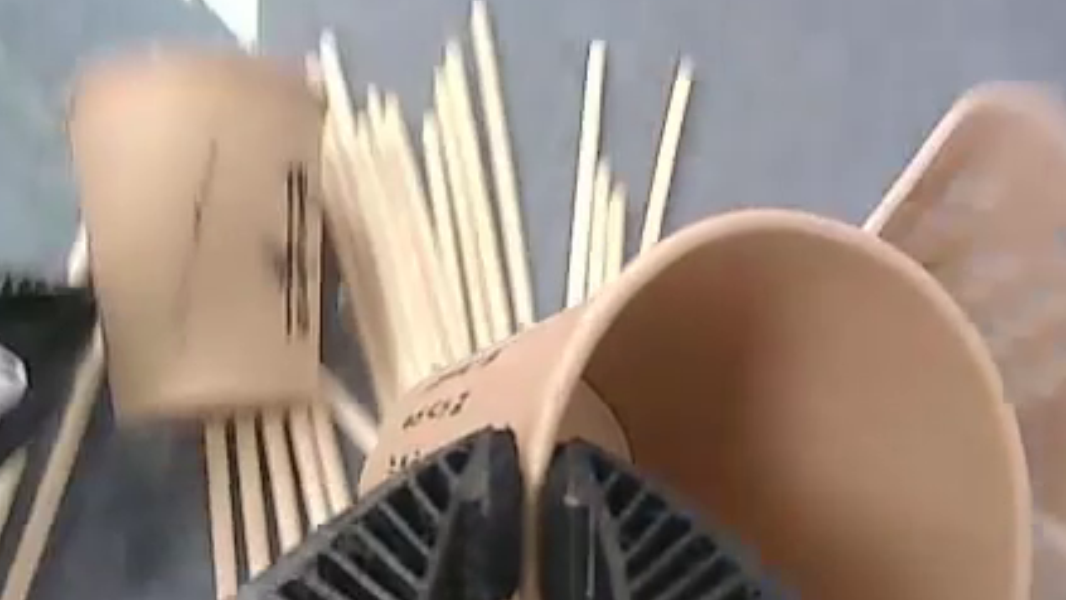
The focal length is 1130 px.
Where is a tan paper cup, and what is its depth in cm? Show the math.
Location: (192, 144)
Edges: (196, 54), (196, 412)
Apparent span = 412 - 54 = 358 px
Real span ≈ 9.3 cm
Depth = focal length * real span / apparent span = 1130 * 9.3 / 358 = 29.4 cm
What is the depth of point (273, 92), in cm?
30.7
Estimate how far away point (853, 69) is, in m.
0.415
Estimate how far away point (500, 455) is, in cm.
12.9
